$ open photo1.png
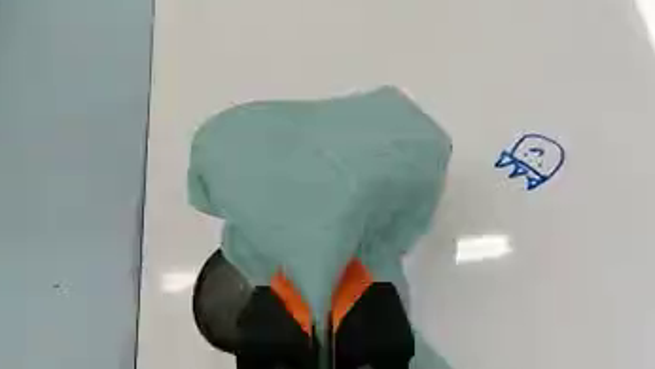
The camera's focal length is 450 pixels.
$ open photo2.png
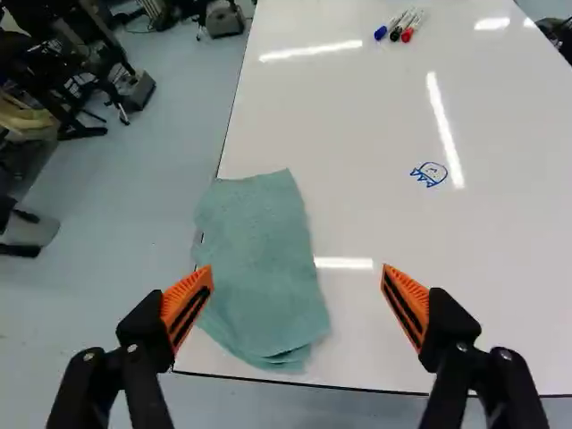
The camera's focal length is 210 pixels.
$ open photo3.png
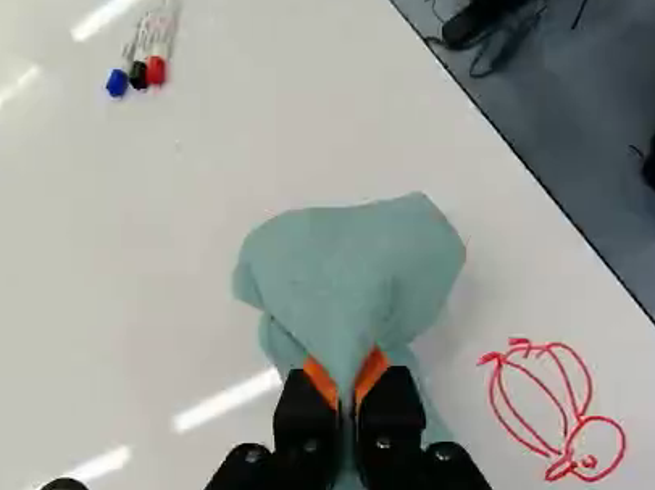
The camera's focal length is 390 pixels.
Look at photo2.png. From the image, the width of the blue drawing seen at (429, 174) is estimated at 3.6 centimeters.
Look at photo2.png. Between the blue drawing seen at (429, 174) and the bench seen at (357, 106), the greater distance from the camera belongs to the bench.
